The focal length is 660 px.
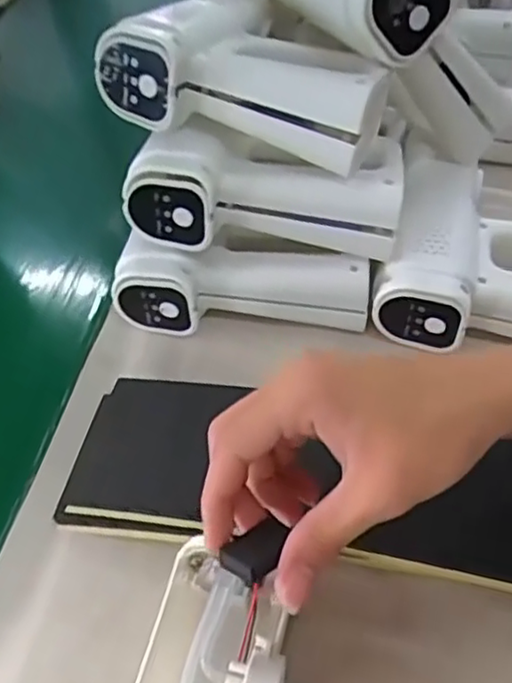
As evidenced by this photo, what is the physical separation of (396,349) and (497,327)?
0.07 m

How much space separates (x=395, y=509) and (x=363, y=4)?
273 mm

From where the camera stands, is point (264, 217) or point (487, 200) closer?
point (264, 217)

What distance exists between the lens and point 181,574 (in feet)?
1.13

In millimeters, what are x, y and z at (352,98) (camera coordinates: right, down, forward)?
(56, -142, 373)

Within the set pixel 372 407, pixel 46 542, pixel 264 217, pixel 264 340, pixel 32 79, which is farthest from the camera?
pixel 32 79

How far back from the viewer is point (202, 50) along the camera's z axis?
41.0 cm

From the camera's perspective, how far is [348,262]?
439 millimetres

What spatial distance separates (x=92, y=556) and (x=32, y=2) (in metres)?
1.06

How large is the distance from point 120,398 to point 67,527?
0.293 ft

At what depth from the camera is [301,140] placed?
1.293 feet

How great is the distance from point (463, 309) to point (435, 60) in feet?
0.54

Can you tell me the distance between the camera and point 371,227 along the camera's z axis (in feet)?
1.36

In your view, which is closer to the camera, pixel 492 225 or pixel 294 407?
pixel 294 407

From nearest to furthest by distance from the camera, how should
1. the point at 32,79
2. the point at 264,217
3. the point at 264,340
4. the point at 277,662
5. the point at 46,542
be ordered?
the point at 277,662 → the point at 46,542 → the point at 264,217 → the point at 264,340 → the point at 32,79

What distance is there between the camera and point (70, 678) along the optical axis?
336 mm

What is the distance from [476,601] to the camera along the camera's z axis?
13.28 inches

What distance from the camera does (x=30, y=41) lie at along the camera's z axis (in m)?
1.16

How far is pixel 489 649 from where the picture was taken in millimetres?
328

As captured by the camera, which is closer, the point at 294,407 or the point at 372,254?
the point at 294,407

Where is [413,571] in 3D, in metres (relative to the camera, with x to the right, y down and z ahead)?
(0.082, 0.119, 0.348)

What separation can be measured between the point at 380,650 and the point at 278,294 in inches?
8.88

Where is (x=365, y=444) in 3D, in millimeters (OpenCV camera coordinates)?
(44, 41, 267)
